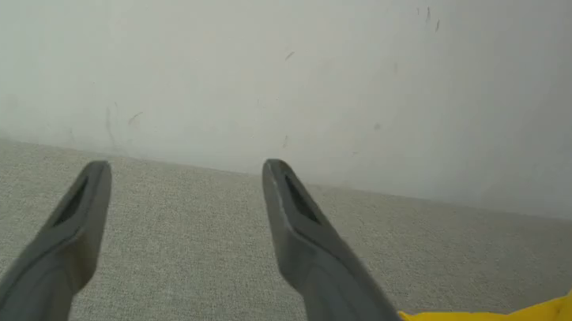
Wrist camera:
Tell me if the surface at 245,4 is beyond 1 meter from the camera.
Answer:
No
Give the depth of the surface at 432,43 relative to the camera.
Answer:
0.554 meters
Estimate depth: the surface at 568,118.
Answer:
0.657 meters
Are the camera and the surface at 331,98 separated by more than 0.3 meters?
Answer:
Yes
